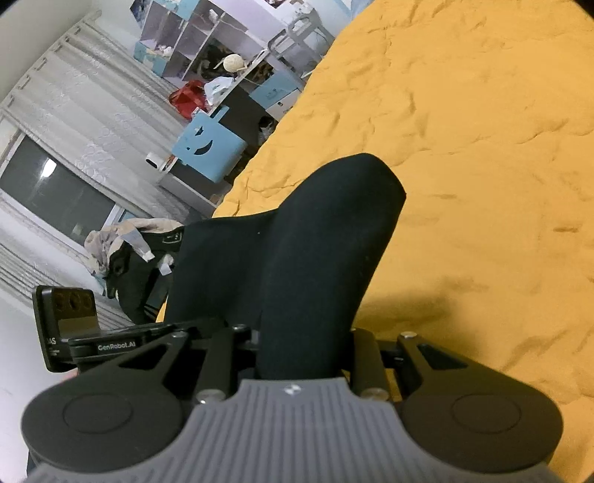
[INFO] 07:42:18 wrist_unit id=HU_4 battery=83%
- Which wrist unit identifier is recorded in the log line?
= HU_4
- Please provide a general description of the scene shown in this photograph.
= The photograph shows a tilted view of a bedroom, with a wrinkled yellow cover filling much of the right side. A black and grey gripper holding dark fabric occupies the foreground. Behind it are pale curtains, a window, a cluttered desk with shelving and a chair with a blue back bearing a face design.
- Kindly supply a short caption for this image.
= Gripper holding dark fabric in a bedroom
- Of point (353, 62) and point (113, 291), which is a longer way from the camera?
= point (113, 291)
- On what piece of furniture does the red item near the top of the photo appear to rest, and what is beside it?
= The red item rests on the desk, next to a whitish plastic-looking bag.
